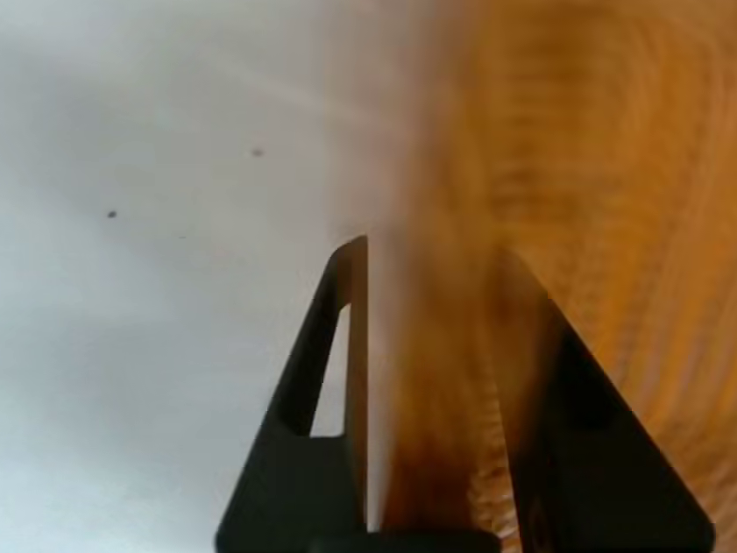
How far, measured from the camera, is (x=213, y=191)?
4.94 inches

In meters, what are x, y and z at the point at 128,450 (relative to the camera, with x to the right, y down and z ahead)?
(-0.061, 0.044, 0.144)

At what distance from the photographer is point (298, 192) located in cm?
13.1

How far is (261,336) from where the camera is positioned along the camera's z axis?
143mm

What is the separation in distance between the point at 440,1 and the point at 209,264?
0.077 metres

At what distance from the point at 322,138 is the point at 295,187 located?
0.042 feet

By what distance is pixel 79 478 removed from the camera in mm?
143

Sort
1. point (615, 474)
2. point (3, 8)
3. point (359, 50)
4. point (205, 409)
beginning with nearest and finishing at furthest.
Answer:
point (615, 474) → point (3, 8) → point (359, 50) → point (205, 409)

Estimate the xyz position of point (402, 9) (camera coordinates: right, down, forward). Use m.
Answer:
(0.007, -0.057, 0.121)

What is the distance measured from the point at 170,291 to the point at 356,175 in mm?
50

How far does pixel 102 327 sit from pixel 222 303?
0.027 meters

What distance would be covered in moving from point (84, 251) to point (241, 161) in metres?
0.038

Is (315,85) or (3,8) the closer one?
(3,8)

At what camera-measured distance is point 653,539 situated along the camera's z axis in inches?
2.38

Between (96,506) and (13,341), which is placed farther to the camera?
(96,506)

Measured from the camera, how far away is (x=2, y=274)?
119mm

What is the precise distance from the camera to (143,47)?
111 mm

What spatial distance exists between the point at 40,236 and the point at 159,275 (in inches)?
0.97

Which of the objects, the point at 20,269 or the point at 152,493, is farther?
the point at 152,493

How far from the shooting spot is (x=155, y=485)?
151 millimetres

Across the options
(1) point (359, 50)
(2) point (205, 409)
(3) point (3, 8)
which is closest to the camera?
(3) point (3, 8)

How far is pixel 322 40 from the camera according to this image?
4.71 inches

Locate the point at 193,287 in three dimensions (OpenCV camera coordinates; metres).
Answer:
(-0.041, 0.002, 0.132)
